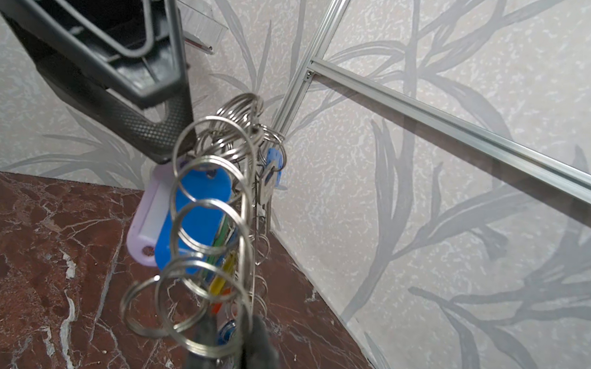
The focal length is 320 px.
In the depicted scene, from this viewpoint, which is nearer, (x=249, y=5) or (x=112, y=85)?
(x=112, y=85)

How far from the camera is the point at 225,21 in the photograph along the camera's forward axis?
0.655 m

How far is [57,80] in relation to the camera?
109mm

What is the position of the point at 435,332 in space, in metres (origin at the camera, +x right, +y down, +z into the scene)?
(0.214, 0.217, 0.599)

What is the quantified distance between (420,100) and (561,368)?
1.317 feet

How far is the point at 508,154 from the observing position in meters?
0.526

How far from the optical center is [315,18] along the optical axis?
78.8 cm

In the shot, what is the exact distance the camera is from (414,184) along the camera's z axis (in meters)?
0.646

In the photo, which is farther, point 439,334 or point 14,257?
point 439,334

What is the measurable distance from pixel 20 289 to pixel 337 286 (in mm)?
571

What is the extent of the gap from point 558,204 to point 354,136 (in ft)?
1.091

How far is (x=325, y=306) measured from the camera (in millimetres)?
678

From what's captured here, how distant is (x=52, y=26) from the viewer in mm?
75

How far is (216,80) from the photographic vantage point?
0.711 meters

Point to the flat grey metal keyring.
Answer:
(247,236)

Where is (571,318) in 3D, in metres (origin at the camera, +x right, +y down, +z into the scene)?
(0.335, 0.151, 0.504)

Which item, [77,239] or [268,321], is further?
[268,321]

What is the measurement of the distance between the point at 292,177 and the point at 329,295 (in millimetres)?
272
